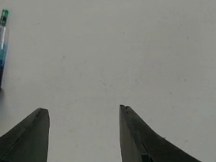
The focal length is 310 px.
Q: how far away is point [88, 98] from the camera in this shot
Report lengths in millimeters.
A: 399mm or so.
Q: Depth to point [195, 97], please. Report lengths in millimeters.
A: Maybe 327mm.
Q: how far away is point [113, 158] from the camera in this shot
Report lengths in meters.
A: 0.364m from the camera.
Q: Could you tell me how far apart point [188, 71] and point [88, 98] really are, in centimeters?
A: I'd say 13.1cm.
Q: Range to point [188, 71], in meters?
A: It's 0.336m away.
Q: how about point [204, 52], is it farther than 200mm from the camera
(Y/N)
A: Y
